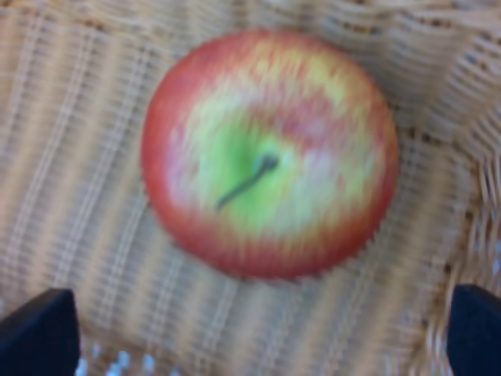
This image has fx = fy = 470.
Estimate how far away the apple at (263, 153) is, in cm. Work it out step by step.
Real size ≈ 7.2 cm
Endpoints: (142, 153), (398, 153)
Apparent size = 398 - 142 = 256 px
Depth = focal length × real size / apparent size = 470 × 7.2 / 256 = 13.2 cm
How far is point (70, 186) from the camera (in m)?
0.205
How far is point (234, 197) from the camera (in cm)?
12.5
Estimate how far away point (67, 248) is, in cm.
20.5
